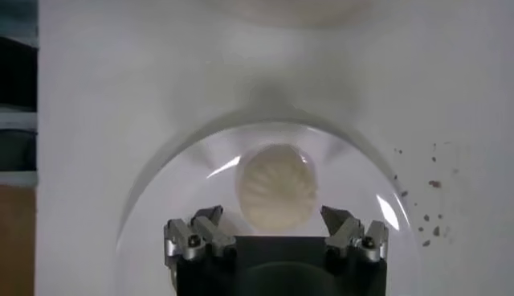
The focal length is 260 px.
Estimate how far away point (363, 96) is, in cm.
29.2
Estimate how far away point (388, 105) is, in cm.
29.4
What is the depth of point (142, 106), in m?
0.269
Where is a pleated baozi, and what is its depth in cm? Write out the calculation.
Position in the image: (277, 187)
Edges: (235, 187), (316, 187)
Size in the image = 316 − 235 = 81 px
Real size ≈ 8.4 cm
Depth = focal length × real size ÷ size in the image = 260 × 8.4 ÷ 81 = 27.0 cm
